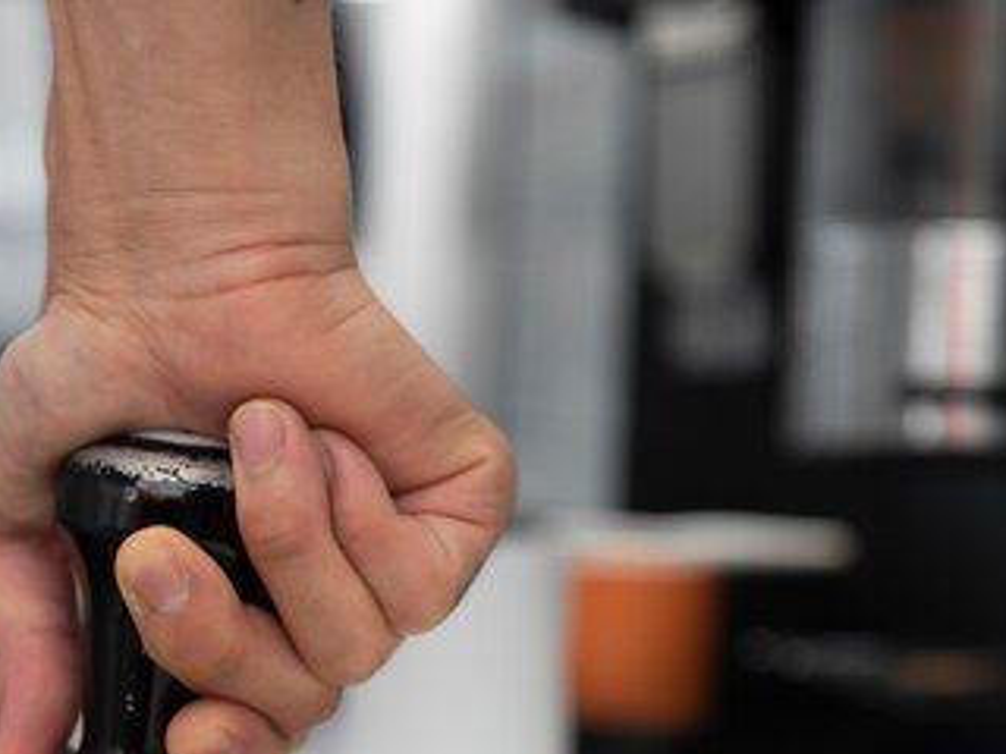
Width-wise, the orange cup comes in at 7 centimeters.
